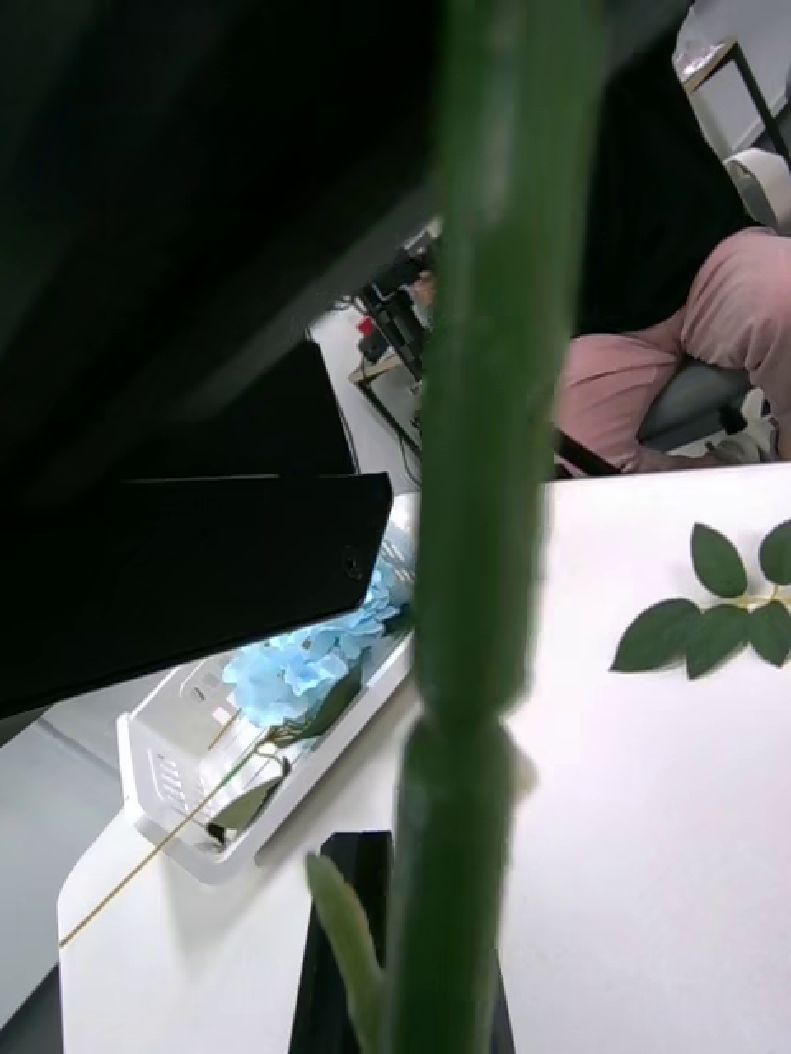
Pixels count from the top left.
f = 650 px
- How long is it, the green leaf at (716, 562) (meters)?
- approx. 0.056 m
- Quick one: depth of the green leaf at (716, 562) (meters)?
- approx. 0.442 m
